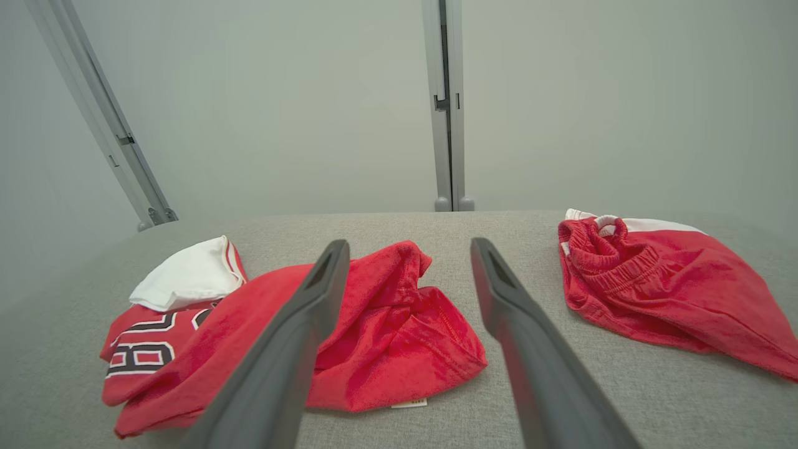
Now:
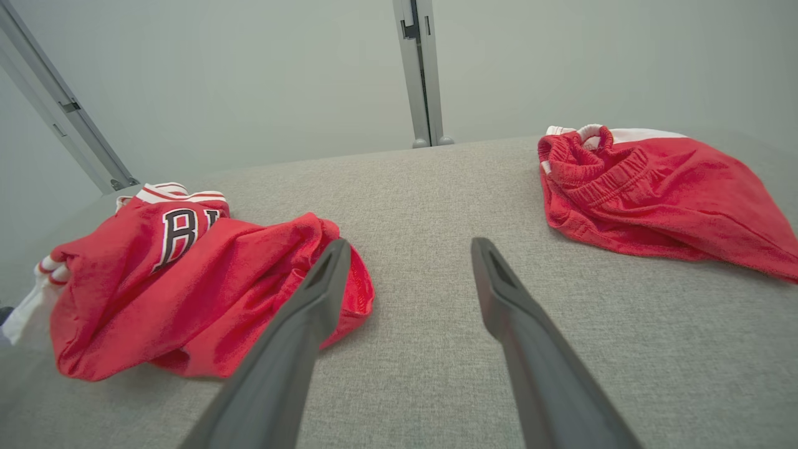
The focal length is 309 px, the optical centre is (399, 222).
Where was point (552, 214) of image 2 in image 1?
[571, 296]
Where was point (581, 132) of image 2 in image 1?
[598, 221]
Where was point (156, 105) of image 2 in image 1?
[204, 147]
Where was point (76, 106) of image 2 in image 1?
[131, 140]
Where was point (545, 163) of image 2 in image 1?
[564, 244]
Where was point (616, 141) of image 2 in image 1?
[630, 230]
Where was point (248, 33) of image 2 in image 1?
[296, 94]
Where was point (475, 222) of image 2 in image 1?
hidden
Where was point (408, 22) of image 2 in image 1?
[440, 97]
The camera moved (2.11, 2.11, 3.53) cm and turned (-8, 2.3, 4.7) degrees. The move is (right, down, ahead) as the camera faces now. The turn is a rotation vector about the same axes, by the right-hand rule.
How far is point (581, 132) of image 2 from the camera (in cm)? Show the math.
Match in image 1: (598, 221)
Lens distortion: small
With the camera's turn undone = (598, 221) rotated by (8, -2.3, -4.7) degrees = (581, 162)
Shift in y = 162 - 132 = 30 px
Pixels from centre = 162 - 222 = -60 px
Depth = (focal length * move down - pixels from centre * move ahead) / shift = (309 * 2.11 - (-60) * 3.53) / 30 = (651.99 - (-211.8)) / 30 = 863.79 / 30 = 28.8 cm
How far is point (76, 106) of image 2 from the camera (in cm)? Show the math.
Match in image 1: (131, 140)
Lens distortion: too large to triangulate
Estimated depth ≈ 85.8 cm
